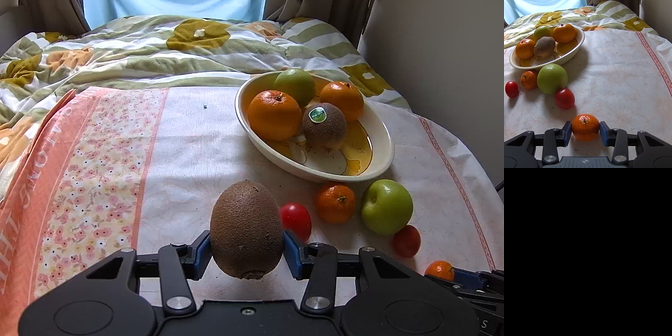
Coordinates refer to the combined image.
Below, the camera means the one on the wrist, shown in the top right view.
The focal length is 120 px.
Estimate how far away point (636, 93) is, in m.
0.198
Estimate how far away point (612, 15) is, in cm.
84.4
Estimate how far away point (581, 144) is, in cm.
16.0
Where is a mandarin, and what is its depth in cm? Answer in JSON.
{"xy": [585, 127], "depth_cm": 12.9}
